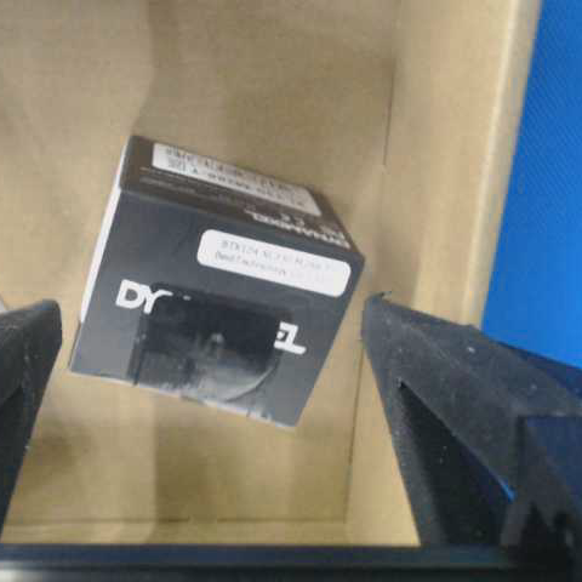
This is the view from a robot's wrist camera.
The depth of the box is 18.1 centimeters.
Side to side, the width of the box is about 5.9 centimeters.
